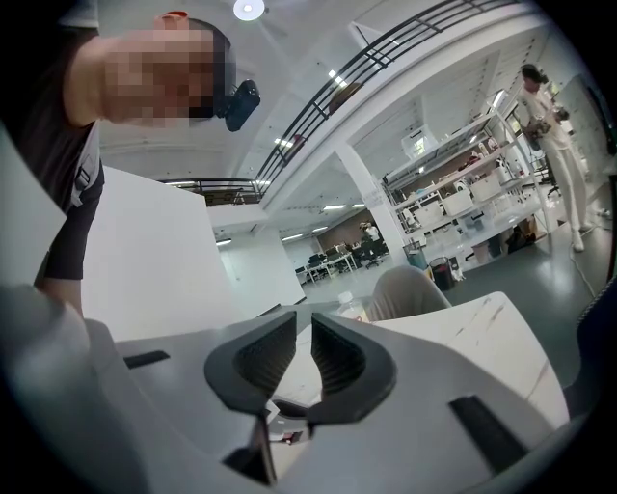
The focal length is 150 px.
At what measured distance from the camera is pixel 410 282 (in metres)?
0.56

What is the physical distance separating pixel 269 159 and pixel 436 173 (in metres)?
6.06

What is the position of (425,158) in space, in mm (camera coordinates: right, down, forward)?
(1545, -1123, 1431)

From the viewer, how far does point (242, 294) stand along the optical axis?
367.3 cm

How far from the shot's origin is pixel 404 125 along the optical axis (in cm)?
208.7

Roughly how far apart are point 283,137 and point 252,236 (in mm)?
3020

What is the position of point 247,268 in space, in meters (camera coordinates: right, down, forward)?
(-1.765, 0.711, 4.044)

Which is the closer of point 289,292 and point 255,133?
point 255,133

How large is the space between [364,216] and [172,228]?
18.900 feet

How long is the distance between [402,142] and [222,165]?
19.631ft

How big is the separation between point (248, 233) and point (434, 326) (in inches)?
188.06

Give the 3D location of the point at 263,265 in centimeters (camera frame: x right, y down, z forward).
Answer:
(-137.1, 66.8, 440.2)

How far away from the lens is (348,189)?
4.39 meters

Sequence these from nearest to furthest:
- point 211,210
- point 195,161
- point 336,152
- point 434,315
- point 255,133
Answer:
point 434,315 < point 336,152 < point 211,210 < point 255,133 < point 195,161

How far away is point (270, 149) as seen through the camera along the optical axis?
16.413ft

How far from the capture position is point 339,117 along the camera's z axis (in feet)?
5.49

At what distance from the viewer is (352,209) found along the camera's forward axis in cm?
580.9

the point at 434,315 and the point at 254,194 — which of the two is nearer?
the point at 434,315

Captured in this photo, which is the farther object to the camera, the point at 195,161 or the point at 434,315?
the point at 195,161

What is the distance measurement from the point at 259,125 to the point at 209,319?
450.6 centimetres

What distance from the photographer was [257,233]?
15.211 feet

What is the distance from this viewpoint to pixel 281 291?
4432mm

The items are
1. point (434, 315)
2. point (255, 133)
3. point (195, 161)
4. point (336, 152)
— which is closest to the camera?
point (434, 315)
